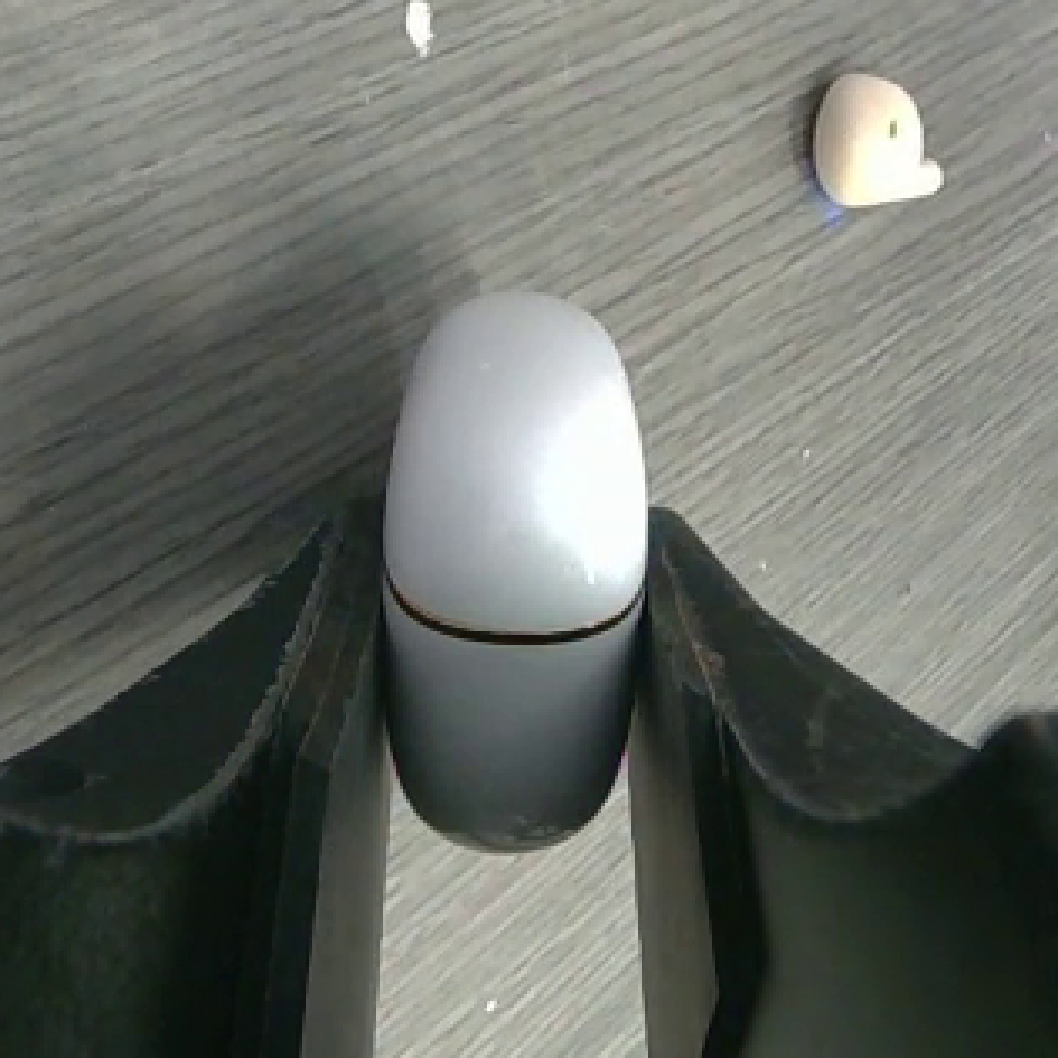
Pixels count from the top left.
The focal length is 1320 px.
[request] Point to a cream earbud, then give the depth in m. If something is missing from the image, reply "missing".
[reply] x=871, y=139, 0.181 m
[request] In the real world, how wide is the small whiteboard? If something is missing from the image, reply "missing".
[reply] missing
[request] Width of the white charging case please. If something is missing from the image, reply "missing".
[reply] 0.022 m
